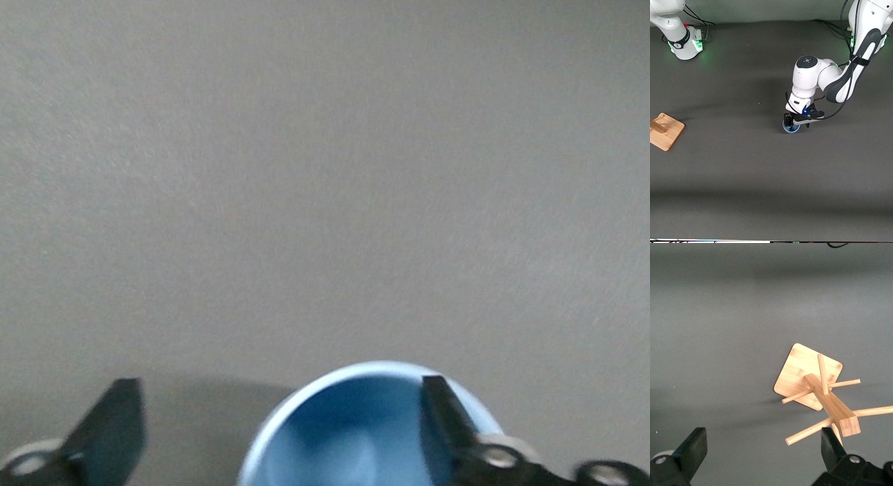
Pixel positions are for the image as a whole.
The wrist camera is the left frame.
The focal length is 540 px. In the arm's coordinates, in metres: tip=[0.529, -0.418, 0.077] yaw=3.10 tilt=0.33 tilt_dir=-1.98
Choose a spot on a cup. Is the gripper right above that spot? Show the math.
Cup: pixel (341, 466)
Spot straight below the gripper: (273, 390)
Error right in the image ≈ 0.029 m
Error up in the image ≈ -0.033 m
Image right, in the arm's axes = (cos(yaw), sin(yaw)) = (cos(3.10), sin(3.10)) = (-0.999, 0.042)
Image up, in the arm's axes = (-sin(yaw), cos(yaw)) = (-0.042, -0.999)
Move = error right · image right + error up · image up = 0.029 · (-0.999, 0.042) + (-0.033) · (-0.042, -0.999) = (-0.028, 0.034) m
Goal = tip + move = (0.529, -0.418) + (-0.028, 0.034) = (0.501, -0.384) m
Distance to move = √((-0.028)² + 0.034²) = 0.044 m
Lined up (within 0.02 m)? 0.044 ≥ 0.02, so no
